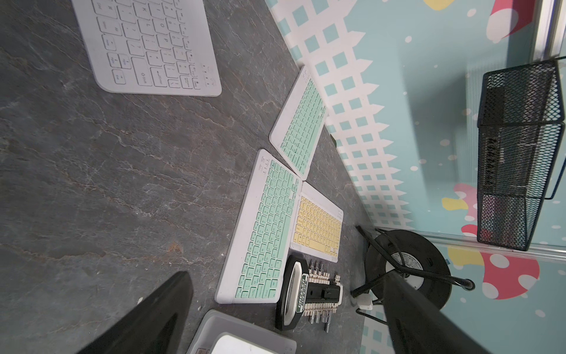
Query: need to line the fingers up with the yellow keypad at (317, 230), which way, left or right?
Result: Right
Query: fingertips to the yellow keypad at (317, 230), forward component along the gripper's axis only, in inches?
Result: 13.2 in
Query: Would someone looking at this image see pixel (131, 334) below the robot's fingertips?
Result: Yes
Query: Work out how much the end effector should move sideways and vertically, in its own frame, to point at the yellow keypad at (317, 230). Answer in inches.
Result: Right by 3.3 in; down by 10.7 in
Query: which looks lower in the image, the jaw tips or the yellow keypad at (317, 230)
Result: The jaw tips
